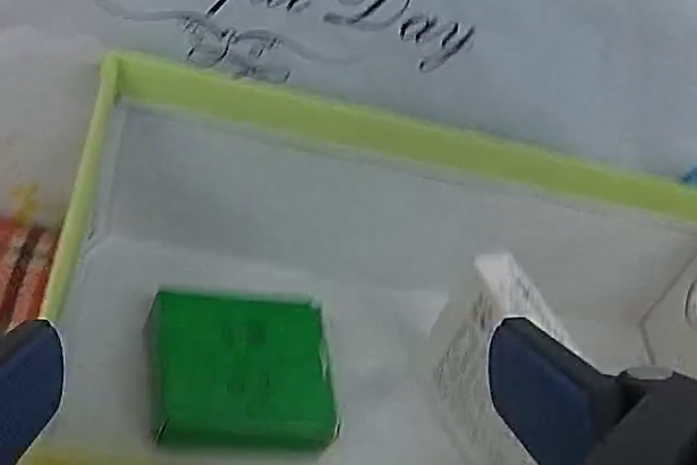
Input: The green box seen at 238,363: how wide?
Output: Approximately 62 millimetres
Input: Report the depth value at the lime-edged storage box seen at 206,179.
Output: Approximately 325 millimetres
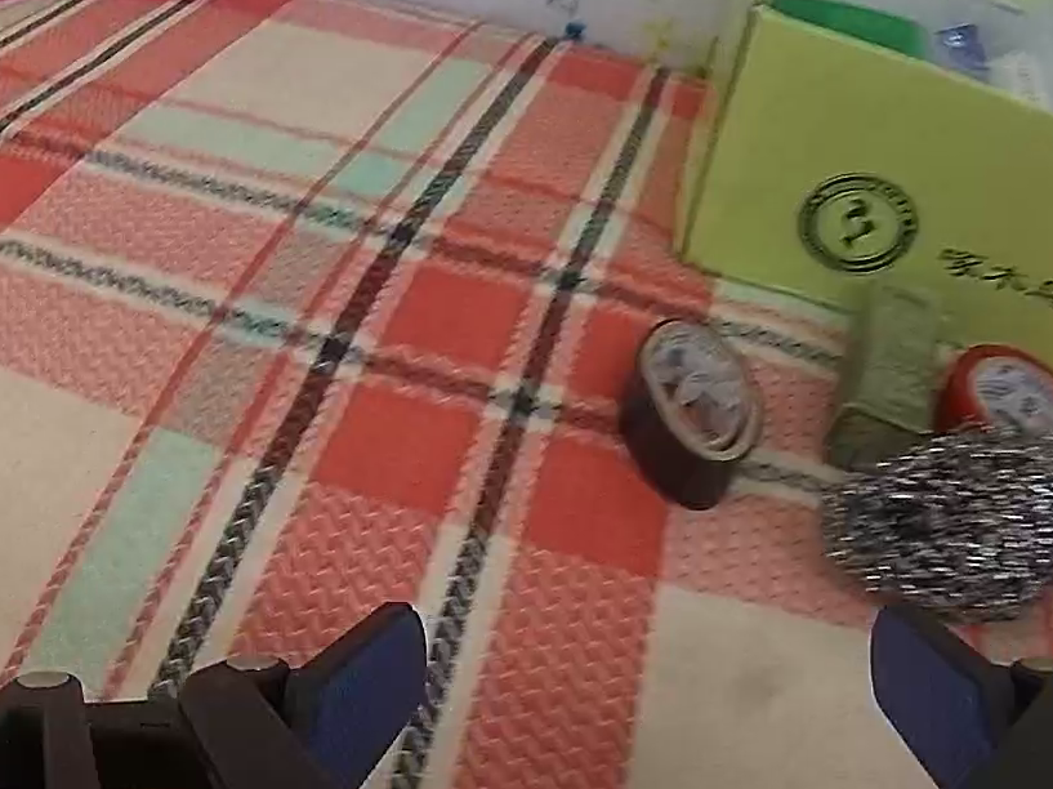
Input: The black tape roll seen at 692,399: how wide?
Output: Approximately 34 millimetres
Input: Report the depth value at the black tape roll seen at 692,399.
Output: Approximately 228 millimetres
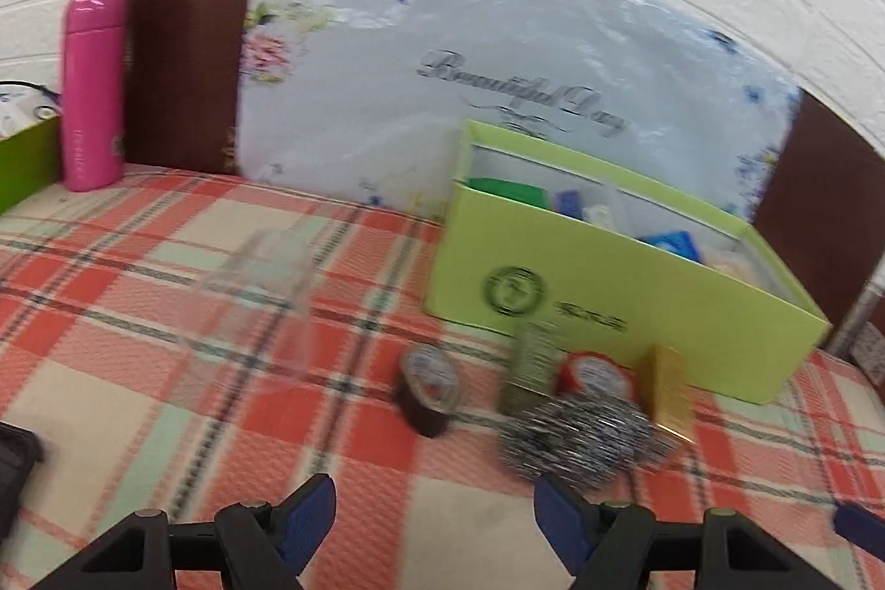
Input: The tape roll seen at 428,392: how wide?
Output: Approximately 31 millimetres
Input: Report the depth value at the tape roll seen at 428,392.
Output: Approximately 223 millimetres
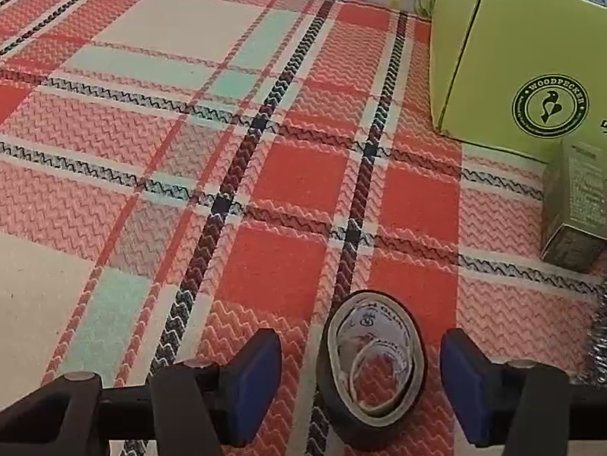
Input: Report the depth value at the black tape roll seen at 368,325.
Output: Approximately 158 millimetres
